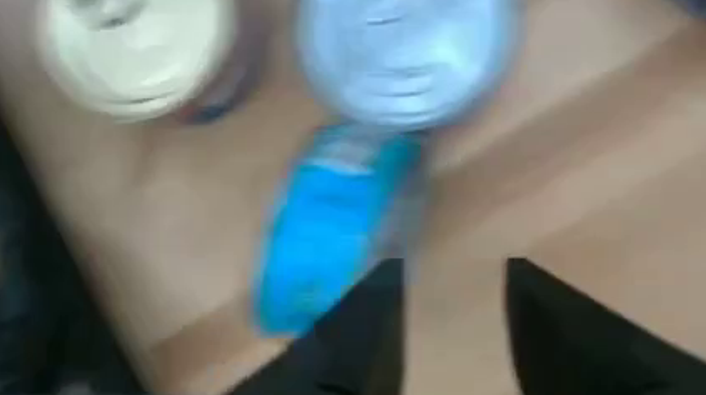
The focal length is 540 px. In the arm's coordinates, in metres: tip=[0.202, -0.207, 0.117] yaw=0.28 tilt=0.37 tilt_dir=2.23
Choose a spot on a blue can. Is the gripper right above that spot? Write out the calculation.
Blue can: at (327, 225)
Where the gripper would land: (464, 232)
Offset right in the picture: about -0.039 m
Offset up in the picture: about 0.008 m
Picture right, in the arm's axes = (cos(yaw), sin(yaw)) = (cos(0.28), sin(0.28)) = (0.961, 0.276)
Picture up, in the arm's axes = (-sin(yaw), cos(yaw)) = (-0.276, 0.961)
Move = offset right * picture right + offset up * picture up = -0.039 * (0.961, 0.276) + 0.008 * (-0.276, 0.961) = (-0.040, -0.003) m
Goal = tip + move = (0.202, -0.207) + (-0.040, -0.003) = (0.162, -0.210) m
Distance to move = sqrt((-0.040)^2 + (-0.003)^2) = 0.040 m
Lined up (within 0.02 m)? 0.040 >= 0.02, so no
